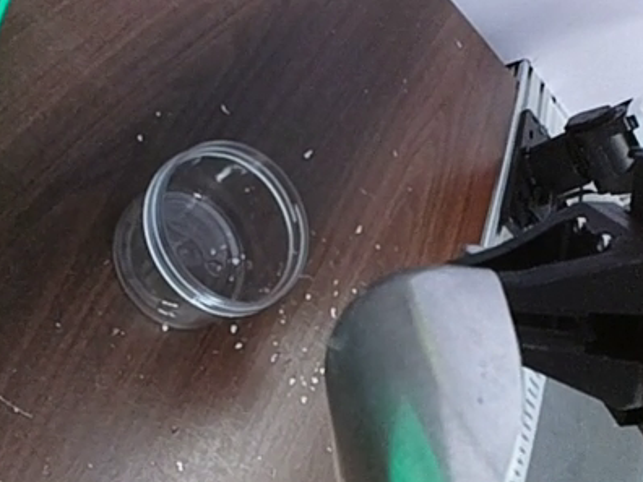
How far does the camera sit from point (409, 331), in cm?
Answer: Depth: 10.6 centimetres.
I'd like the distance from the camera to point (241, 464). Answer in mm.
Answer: Depth: 280 millimetres.
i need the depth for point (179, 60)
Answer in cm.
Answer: Estimated at 33.3 centimetres.
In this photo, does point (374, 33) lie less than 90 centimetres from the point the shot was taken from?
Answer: Yes.
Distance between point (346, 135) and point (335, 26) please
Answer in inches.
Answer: Somewhere around 4.3 inches.
